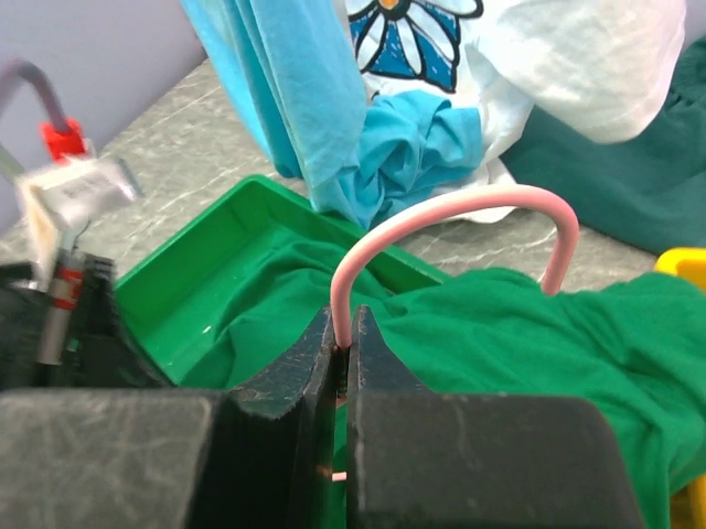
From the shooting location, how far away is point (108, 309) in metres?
0.235

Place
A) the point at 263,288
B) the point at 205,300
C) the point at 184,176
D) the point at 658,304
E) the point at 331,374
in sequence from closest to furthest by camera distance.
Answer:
the point at 331,374
the point at 658,304
the point at 263,288
the point at 205,300
the point at 184,176

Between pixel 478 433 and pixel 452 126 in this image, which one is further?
pixel 452 126

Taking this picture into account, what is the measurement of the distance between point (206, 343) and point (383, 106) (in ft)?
0.982

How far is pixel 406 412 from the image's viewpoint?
1.28 inches

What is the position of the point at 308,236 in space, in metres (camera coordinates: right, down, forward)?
(-0.058, -0.028, 0.473)

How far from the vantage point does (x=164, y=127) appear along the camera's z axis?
71.6cm

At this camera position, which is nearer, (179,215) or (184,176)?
(179,215)

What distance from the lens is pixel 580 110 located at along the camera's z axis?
32.9 centimetres

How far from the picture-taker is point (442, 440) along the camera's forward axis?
0.102ft

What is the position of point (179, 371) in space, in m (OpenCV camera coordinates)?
(-0.176, 0.106, 0.415)

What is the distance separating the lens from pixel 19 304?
202 mm

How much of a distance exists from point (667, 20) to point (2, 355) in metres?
0.426

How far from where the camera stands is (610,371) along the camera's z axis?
0.847 feet

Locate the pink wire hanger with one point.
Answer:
(441, 205)

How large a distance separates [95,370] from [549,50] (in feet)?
1.210

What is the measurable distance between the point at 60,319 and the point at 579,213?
1.377 feet

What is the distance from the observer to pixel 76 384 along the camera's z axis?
233 millimetres
